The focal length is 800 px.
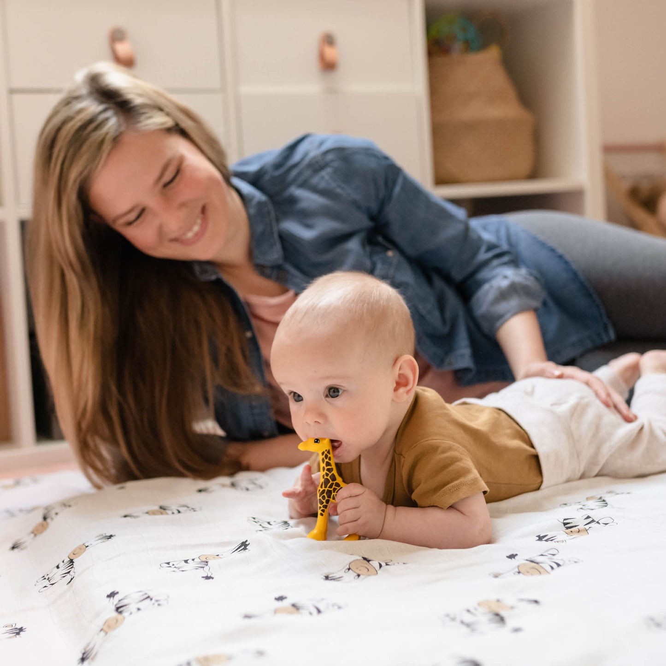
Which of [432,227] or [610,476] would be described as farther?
[432,227]

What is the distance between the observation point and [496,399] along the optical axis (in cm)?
110

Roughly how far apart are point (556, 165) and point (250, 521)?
167cm

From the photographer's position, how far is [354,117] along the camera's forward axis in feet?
6.58

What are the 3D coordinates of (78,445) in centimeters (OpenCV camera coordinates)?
(-41, 18, 129)

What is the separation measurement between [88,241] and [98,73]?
0.92 feet

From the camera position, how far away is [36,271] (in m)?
1.34

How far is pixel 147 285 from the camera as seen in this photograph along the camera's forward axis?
1393 mm

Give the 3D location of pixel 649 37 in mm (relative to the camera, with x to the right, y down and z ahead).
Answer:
(1077, -1007, 2719)

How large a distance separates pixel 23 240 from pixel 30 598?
1158mm

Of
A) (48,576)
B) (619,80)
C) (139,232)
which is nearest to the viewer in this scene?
(48,576)

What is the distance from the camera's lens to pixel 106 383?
132 centimetres

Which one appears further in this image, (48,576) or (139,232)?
(139,232)

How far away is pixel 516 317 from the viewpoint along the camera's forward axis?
1387 mm

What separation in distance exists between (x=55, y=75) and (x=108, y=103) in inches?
23.7

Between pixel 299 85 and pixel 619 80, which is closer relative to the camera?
pixel 299 85

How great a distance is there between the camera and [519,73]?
238cm

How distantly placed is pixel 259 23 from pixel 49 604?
150 cm

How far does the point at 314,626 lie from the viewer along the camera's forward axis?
0.64 meters

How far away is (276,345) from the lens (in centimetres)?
85

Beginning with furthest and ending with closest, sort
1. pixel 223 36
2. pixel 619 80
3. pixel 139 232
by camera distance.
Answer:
pixel 619 80 > pixel 223 36 > pixel 139 232

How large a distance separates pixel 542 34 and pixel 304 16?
2.43ft

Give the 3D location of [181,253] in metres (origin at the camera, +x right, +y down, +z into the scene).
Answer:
(-0.24, -0.13, 1.29)
